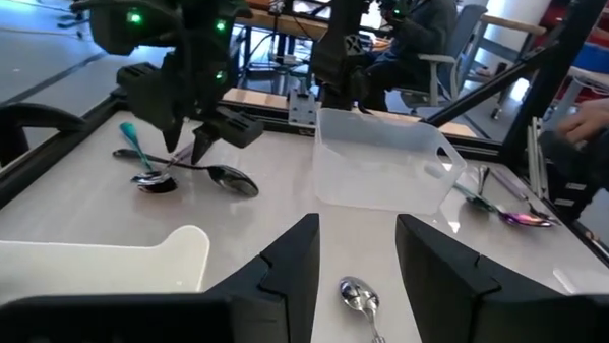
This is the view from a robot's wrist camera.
the black spoon at (227, 176) left/right of gripper: left
axial distance tip to the black spoon at (227, 176): 30.0 centimeters
